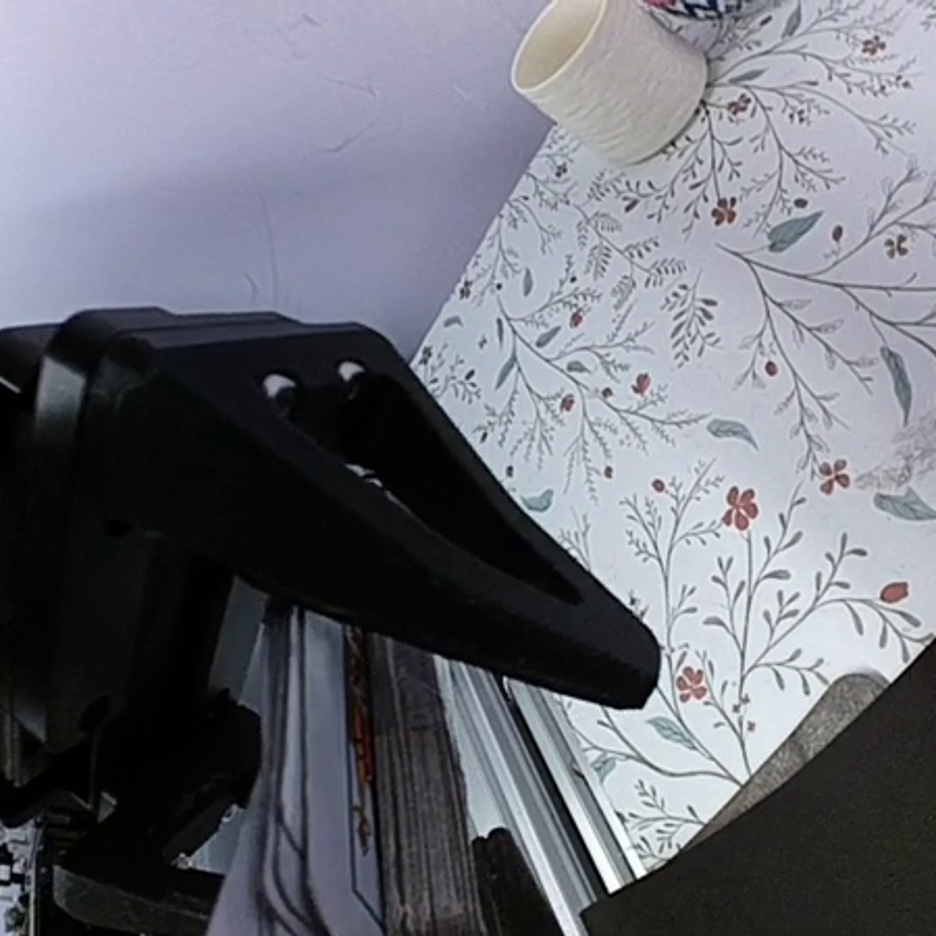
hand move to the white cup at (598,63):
Right by 3.9 inches, up by 6.4 inches and forward by 13.5 inches
